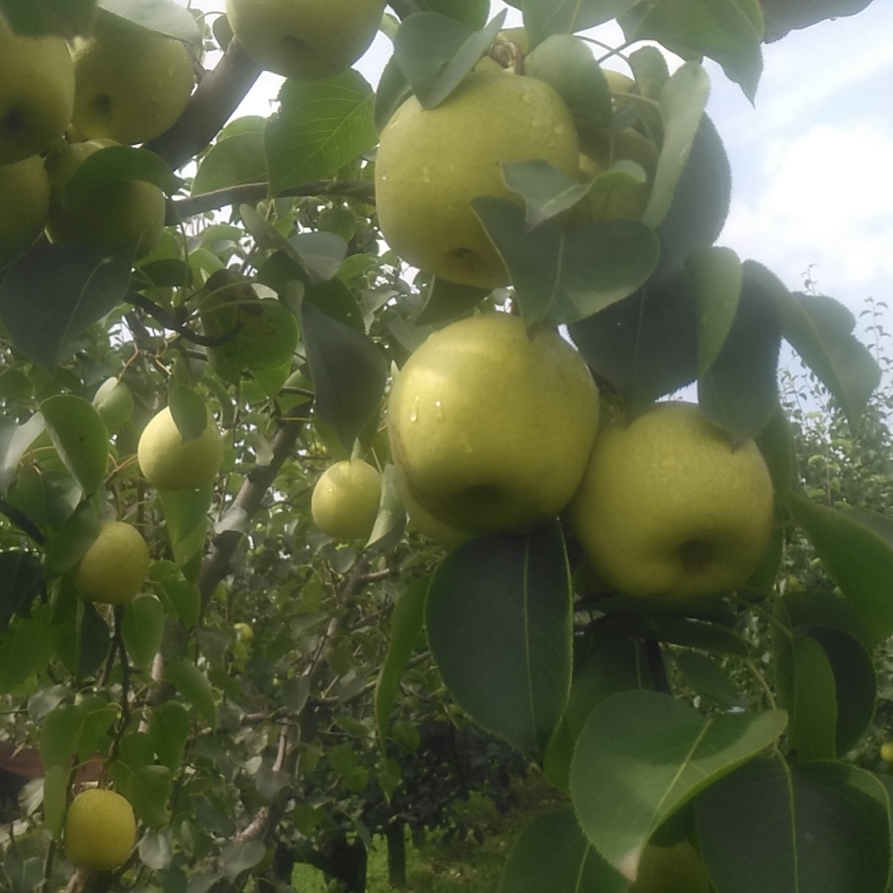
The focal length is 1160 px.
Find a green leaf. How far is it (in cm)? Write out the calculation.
Pixel: (506, 632)
Edges: (496, 536), (518, 747)
Size in the image = sqrt((518 - 496)^2 + (747 - 536)^2) = 212 px
Real size ≈ 8.0 cm
Distance = focal length * real size / size in the image = 1160 * 8.0 / 212 = 43.8 cm
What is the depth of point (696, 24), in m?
0.456
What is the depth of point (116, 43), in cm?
56.8
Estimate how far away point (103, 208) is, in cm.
57.9
